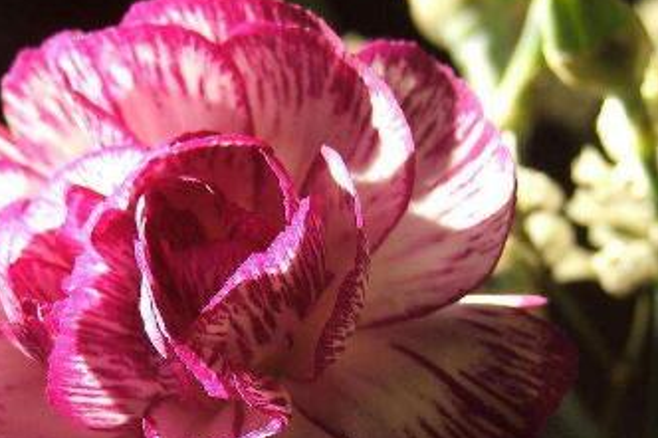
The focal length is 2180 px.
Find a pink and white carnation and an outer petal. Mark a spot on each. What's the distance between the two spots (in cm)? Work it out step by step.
Pink and white carnation: pixel (220, 304), depth ≈ 16.4 cm
Outer petal: pixel (446, 393), depth ≈ 16.9 cm
Difference in the image plane ≈ 1.9 cm
Depth difference = 16.9 - 16.4 = 0.5 cm
Total distance = √(difference in the image plane² + depth difference²) = √(1.9² + 0.5²) = 2.0 cm
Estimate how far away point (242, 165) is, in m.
0.17
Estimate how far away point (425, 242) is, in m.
0.17
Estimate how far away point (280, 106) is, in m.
0.17
